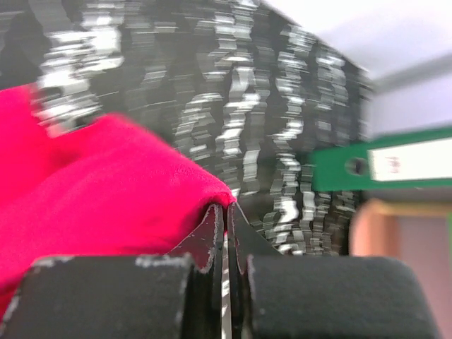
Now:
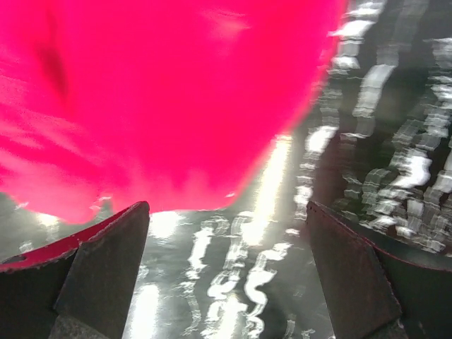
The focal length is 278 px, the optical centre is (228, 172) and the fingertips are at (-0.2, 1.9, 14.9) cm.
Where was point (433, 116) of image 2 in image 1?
[287, 175]
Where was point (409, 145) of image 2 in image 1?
[280, 194]
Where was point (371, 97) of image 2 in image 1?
[252, 169]
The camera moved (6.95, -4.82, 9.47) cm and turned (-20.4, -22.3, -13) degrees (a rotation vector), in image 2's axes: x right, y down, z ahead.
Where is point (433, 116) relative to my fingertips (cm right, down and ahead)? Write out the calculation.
Same point in image 1: (287, 175)
Lens distortion: small
Without the rotation = (287, 175) rotated by (20.4, 22.3, 13) degrees = (436, 94)
Parallax in y = 94 - 116 = -22 px
Pixels from centre = 94 - 172 = -78 px
Depth = (focal length * move down - pixels from centre * move ahead) / parallax = (278 * (-4.82) - (-78) * 9.47) / (-22) = (-1339.96 - (-738.66)) / (-22) = -601.3 / (-22) = 27.3 cm
Right of the camera ≈ 20.5 cm
Down from the camera ≈ -5.6 cm
Offset = (right, down, depth) - fingertips = (20.5, -5.6, 27.3) - (-0.2, 1.9, 14.9) = (20.7, -7.5, 12.4) cm
Between the fingers? no
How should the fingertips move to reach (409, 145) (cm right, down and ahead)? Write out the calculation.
Same point in image 1: (280, 194)
Lens distortion: small
Without the rotation = (280, 194) rotated by (20.4, 22.3, 13) degrees = (416, 116)
Parallax in y = 116 - 145 = -29 px
Pixels from centre = 116 - 172 = -56 px
Depth = (focal length * move down - pixels from centre * move ahead) / parallax = (278 * (-4.82) - (-56) * 9.47) / (-29) = (-1339.96 - (-530.32)) / (-29) = -809.64 / (-29) = 27.9 cm
Right of the camera ≈ 18.4 cm
Down from the camera ≈ -2.8 cm
Offset = (right, down, depth) - fingertips = (18.4, -2.8, 27.9) - (-0.2, 1.9, 14.9) = (18.6, -4.7, 13.0) cm
Between the fingers? no
